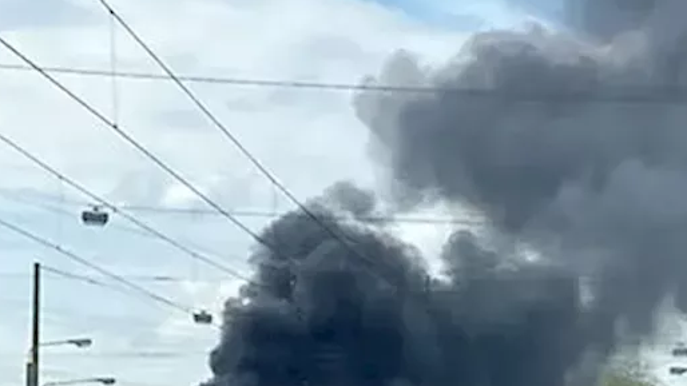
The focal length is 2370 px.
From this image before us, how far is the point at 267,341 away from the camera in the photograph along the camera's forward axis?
75454mm

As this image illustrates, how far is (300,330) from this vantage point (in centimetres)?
7358

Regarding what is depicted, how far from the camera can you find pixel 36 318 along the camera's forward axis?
65544 mm

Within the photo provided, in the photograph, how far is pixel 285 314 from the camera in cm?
7359
